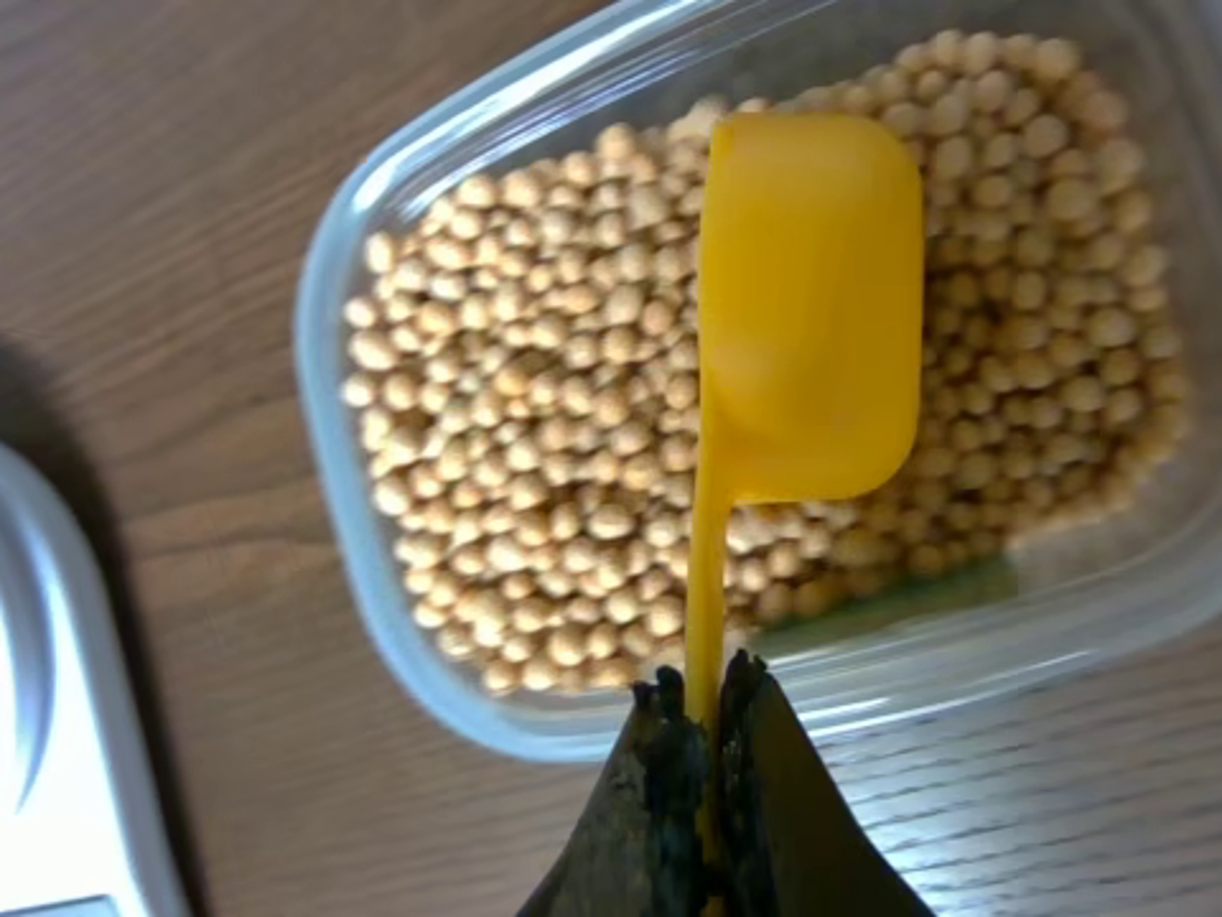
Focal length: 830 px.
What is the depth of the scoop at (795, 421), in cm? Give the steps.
True size ≈ 3.0 cm
Edge pixels: (701, 418), (915, 426)
Size in pixels = √((915 − 701)² + (426 − 418)²) = 214 px
Distance = focal length × true size / size in pixels = 830 × 3.0 / 214 = 11.6 cm
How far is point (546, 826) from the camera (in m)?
0.22
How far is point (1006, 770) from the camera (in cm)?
18.6
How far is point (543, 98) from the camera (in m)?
0.14
